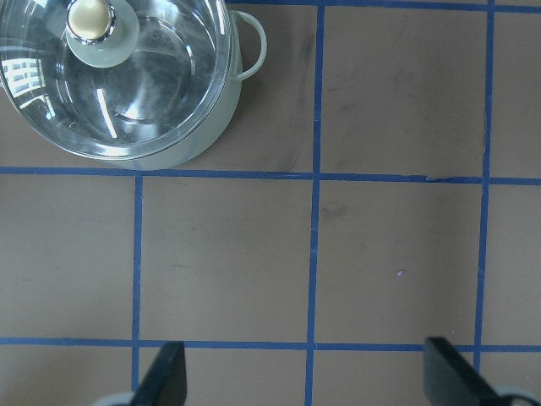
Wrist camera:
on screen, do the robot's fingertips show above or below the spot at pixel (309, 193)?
below
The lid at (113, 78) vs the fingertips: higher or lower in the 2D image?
higher
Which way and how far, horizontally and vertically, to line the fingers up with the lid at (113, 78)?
left: 20.3 centimeters and up: 17.8 centimeters
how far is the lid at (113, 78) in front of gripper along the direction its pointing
32.6 centimeters
